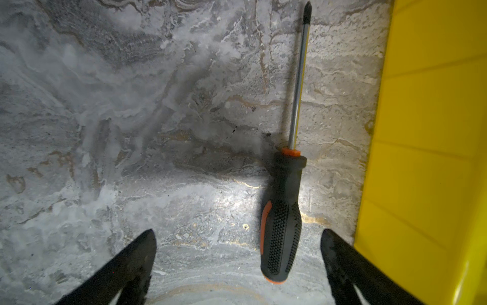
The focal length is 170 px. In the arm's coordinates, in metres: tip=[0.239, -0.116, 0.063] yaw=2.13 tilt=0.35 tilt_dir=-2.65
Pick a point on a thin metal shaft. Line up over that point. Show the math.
Thin metal shaft: pixel (298, 88)
Where the gripper would land: (238, 200)
Error right in the picture ≈ 0.047 m
Error up in the picture ≈ 0.088 m
Picture right, in the arm's axes = (cos(yaw), sin(yaw)) = (cos(2.13), sin(2.13)) = (-0.531, 0.848)
Picture up, in the arm's axes = (-sin(yaw), cos(yaw)) = (-0.848, -0.531)
Move = error right × picture right + error up × picture up = 0.047 × (-0.531, 0.848) + 0.088 × (-0.848, -0.531) = (-0.100, -0.007) m
New position = tip + move = (0.239, -0.116) + (-0.100, -0.007) = (0.139, -0.123) m
Length of the move = √((-0.100)² + (-0.007)²) = 0.100 m
Lined up already (within 0.02 m)? 0.100 ≥ 0.02, so no
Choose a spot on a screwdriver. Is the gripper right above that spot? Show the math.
Screwdriver: pixel (281, 215)
Where the gripper would land: (238, 200)
Error right in the picture ≈ 0.032 m
Error up in the picture ≈ 0.000 m
Picture right, in the arm's axes = (cos(yaw), sin(yaw)) = (cos(2.13), sin(2.13)) = (-0.531, 0.848)
Picture up, in the arm's axes = (-sin(yaw), cos(yaw)) = (-0.848, -0.531)
Move = error right × picture right + error up × picture up = 0.032 × (-0.531, 0.848) + 0.000 × (-0.848, -0.531) = (-0.017, 0.027) m
New position = tip + move = (0.239, -0.116) + (-0.017, 0.027) = (0.222, -0.089) m
Length of the move = √((-0.017)² + 0.027²) = 0.032 m
Lined up (within 0.02 m)? 0.032 ≥ 0.02, so no
